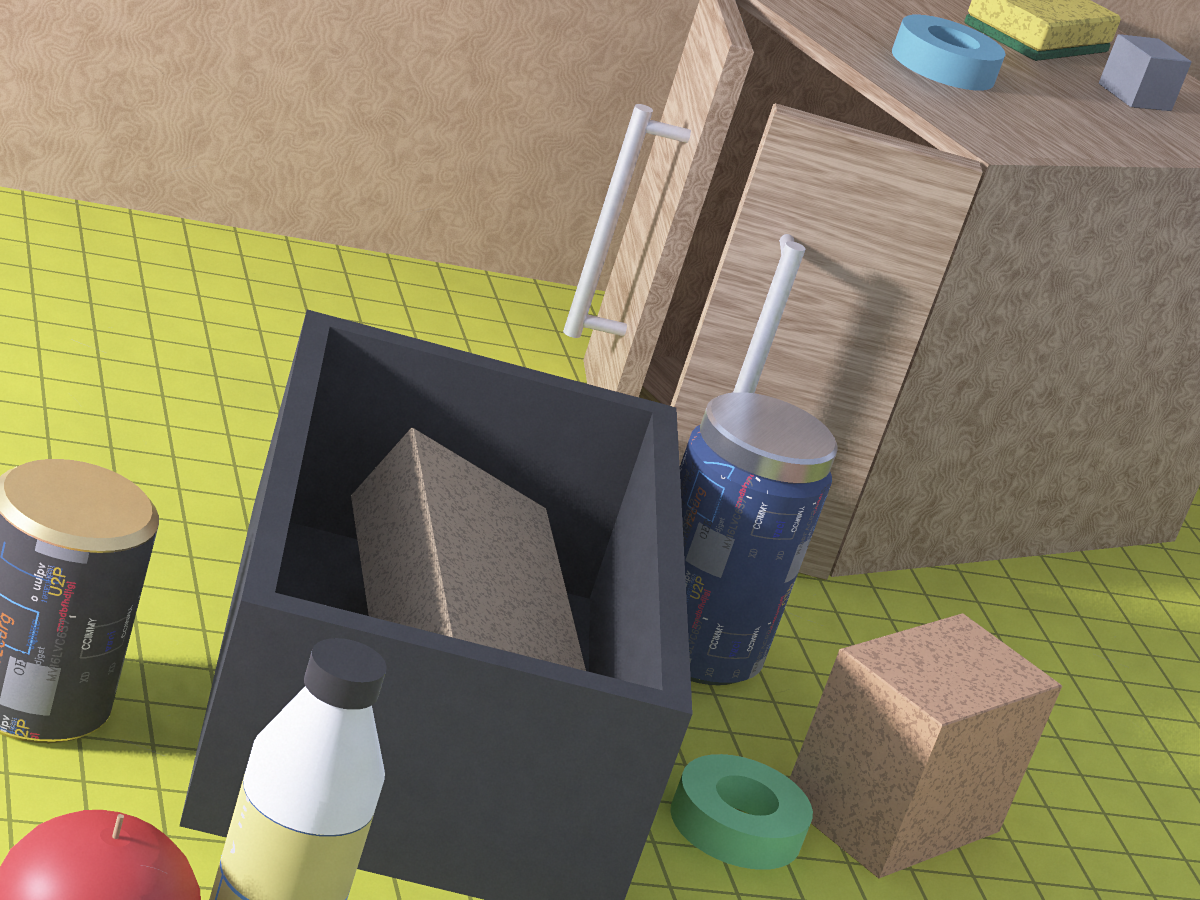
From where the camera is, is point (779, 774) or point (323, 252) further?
point (323, 252)

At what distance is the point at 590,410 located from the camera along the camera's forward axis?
1.48 m

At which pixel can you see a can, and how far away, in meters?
(67, 594), 1.238 meters

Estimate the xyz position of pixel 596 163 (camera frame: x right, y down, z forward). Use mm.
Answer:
(-2, -188, 1862)

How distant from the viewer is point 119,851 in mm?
1100

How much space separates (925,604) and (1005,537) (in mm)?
98

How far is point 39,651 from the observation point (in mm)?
1251

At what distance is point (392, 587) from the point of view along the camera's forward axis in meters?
1.36

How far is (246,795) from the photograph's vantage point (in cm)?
112.4

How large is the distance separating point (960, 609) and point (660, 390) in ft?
0.81

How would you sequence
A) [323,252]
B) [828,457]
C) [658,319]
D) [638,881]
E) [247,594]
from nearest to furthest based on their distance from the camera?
1. [247,594]
2. [638,881]
3. [828,457]
4. [658,319]
5. [323,252]

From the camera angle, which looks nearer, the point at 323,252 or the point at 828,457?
the point at 828,457

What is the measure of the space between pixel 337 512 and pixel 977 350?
377mm

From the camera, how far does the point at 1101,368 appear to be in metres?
1.68

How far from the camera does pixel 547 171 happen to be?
1.86 meters

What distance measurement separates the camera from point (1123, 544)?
179.4 cm

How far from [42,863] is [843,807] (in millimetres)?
446

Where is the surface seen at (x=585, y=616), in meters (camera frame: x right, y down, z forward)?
(-0.008, 0.089, 1.515)
